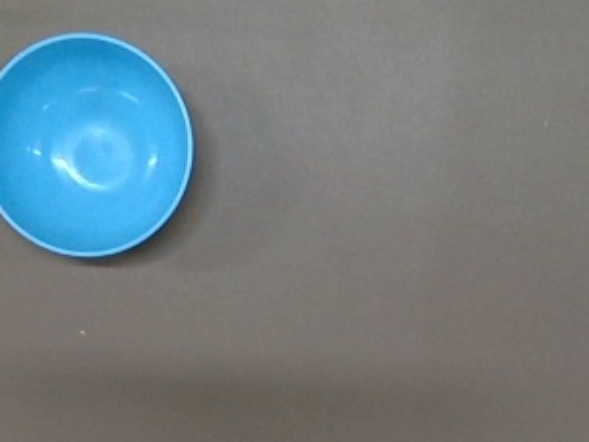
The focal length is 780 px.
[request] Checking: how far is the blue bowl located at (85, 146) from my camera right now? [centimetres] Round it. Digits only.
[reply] 53
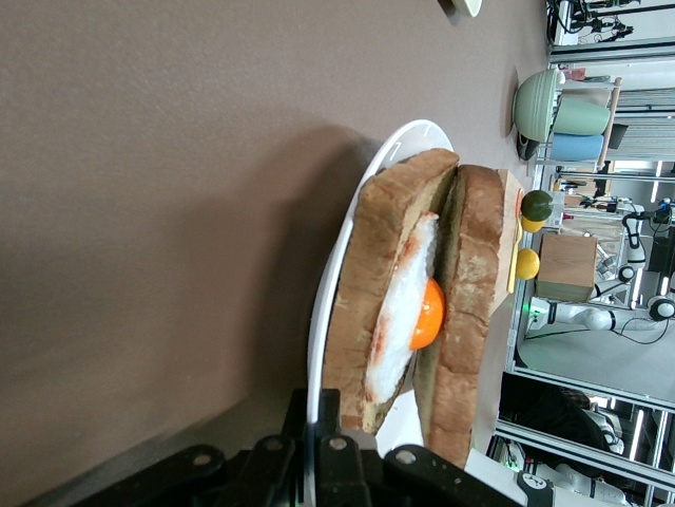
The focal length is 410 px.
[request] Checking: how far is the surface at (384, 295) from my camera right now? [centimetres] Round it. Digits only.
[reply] 14
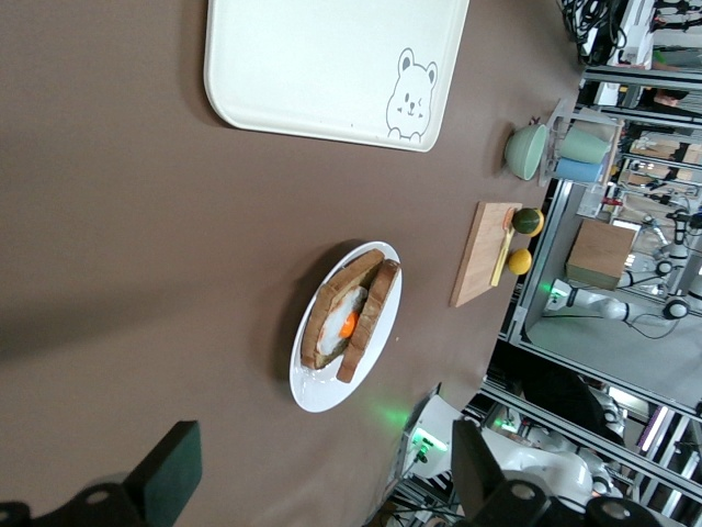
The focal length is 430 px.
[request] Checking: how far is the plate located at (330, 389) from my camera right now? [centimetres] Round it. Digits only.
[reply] 55
